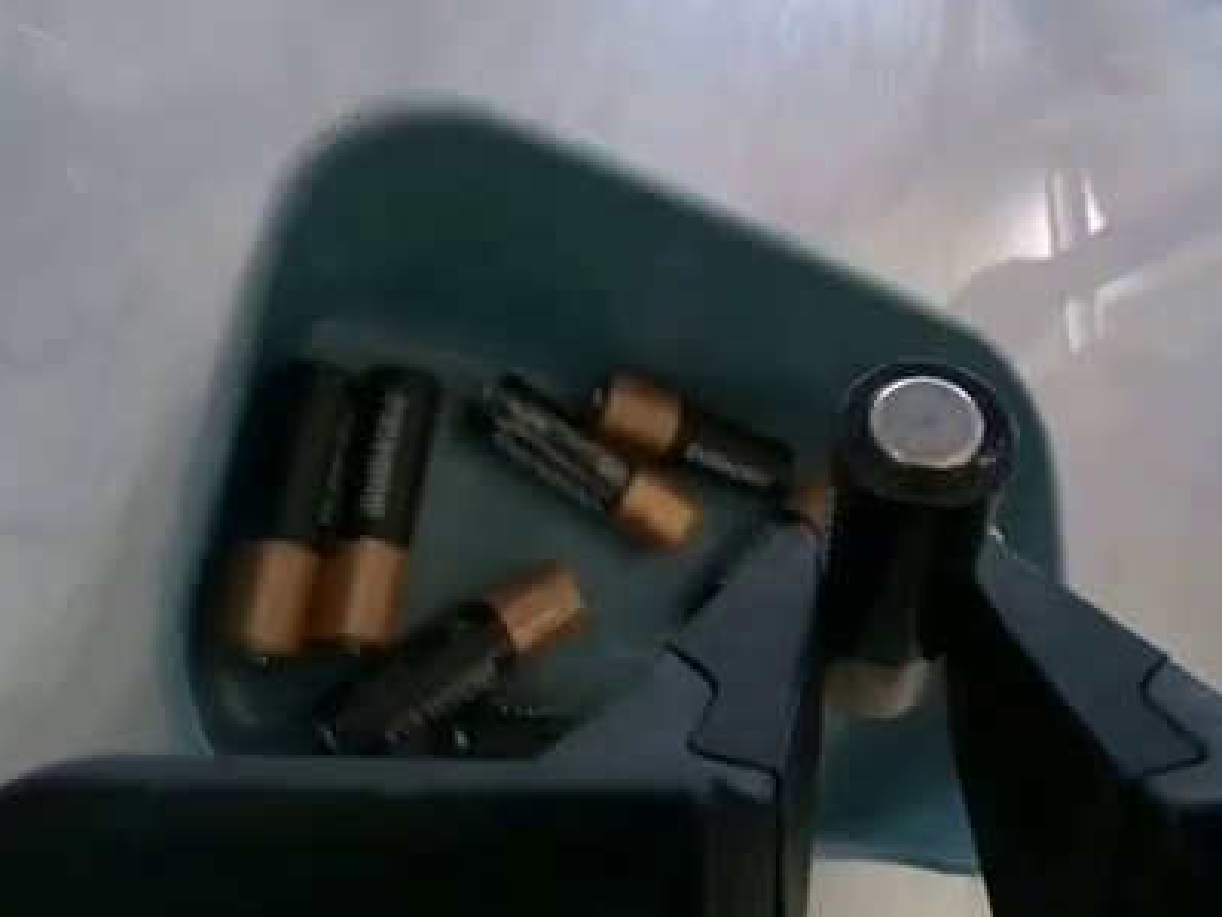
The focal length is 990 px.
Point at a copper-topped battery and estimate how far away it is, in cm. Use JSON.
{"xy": [395, 411], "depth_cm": 16.8}
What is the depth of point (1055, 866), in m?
0.07
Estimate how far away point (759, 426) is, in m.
0.22
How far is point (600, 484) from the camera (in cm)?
19.5
